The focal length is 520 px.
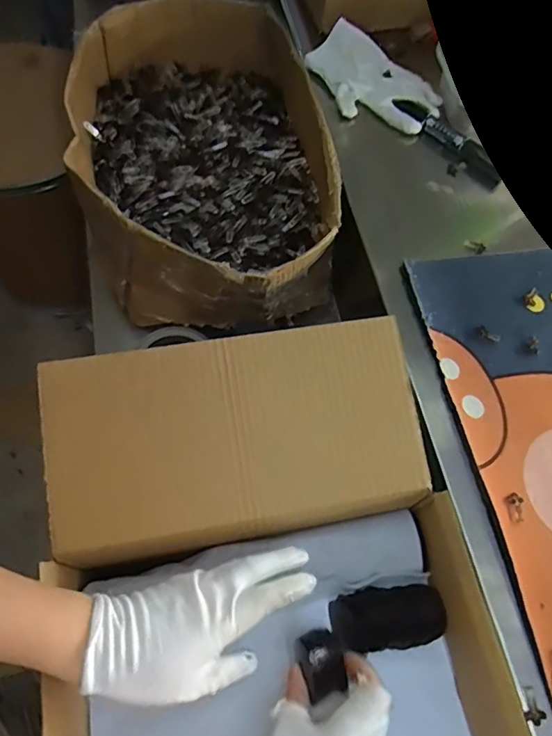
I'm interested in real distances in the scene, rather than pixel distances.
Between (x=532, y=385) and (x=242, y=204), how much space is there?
1.279 feet

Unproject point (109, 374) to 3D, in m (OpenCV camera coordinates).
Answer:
(-0.133, 0.005, 0.418)

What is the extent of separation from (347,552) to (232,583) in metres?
0.125

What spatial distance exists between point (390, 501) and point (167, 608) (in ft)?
0.630

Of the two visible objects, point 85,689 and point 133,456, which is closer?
point 85,689

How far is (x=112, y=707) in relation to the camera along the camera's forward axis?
43.4 cm

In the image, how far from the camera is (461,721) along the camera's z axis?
435 mm

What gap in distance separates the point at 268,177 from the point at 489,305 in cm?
31.8

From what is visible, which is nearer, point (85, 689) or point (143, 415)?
point (85, 689)

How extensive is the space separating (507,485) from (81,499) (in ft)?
1.104

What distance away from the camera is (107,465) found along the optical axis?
411 millimetres

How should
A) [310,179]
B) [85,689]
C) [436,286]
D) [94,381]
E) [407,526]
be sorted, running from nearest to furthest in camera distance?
[85,689], [94,381], [407,526], [436,286], [310,179]

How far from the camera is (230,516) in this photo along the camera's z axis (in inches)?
16.02

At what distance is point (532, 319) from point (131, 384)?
37.8 centimetres

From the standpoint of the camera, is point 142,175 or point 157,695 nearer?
point 157,695

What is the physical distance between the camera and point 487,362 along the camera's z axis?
0.478 metres

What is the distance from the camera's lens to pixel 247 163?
665mm

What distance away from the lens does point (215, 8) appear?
2.369 feet

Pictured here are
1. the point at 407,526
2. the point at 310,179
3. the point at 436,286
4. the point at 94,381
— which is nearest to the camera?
the point at 94,381

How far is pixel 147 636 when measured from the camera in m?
0.335

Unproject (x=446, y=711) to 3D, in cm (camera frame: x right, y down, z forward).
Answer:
(14.3, 28.7, 43.8)

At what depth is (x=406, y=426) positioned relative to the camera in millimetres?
430

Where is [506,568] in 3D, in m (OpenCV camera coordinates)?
(0.177, 0.154, 0.401)
